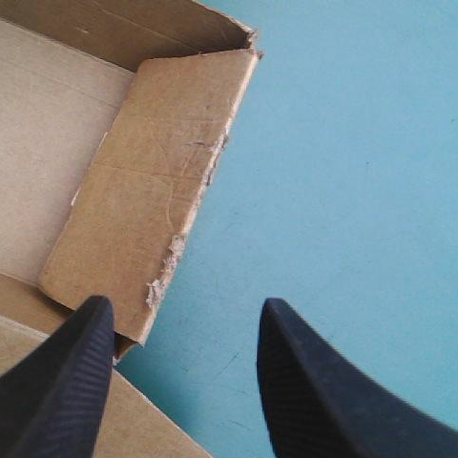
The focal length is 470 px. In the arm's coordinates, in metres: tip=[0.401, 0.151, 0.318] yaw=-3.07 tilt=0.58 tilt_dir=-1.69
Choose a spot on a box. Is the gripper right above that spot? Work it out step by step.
Box: at (53, 131)
Where the gripper would land: (155, 317)
Gap right in the picture ~ -0.070 m
Gap up in the picture ~ 0.128 m
Picture right, in the arm's axes = (cos(yaw), sin(yaw)) = (cos(-3.07), sin(-3.07)) = (-0.997, -0.072)
Picture up, in the arm's axes = (-sin(yaw), cos(yaw)) = (0.072, -0.997)
Move = gap right * picture right + gap up * picture up = -0.070 * (-0.997, -0.072) + 0.128 * (0.072, -0.997) = (0.079, -0.123) m
Goal = tip + move = (0.401, 0.151) + (0.079, -0.123) = (0.480, 0.028) m
Distance to move = sqrt(0.079**2 + (-0.123)**2) = 0.146 m
Lined up (within 0.02 m)? 0.146 >= 0.02, so no
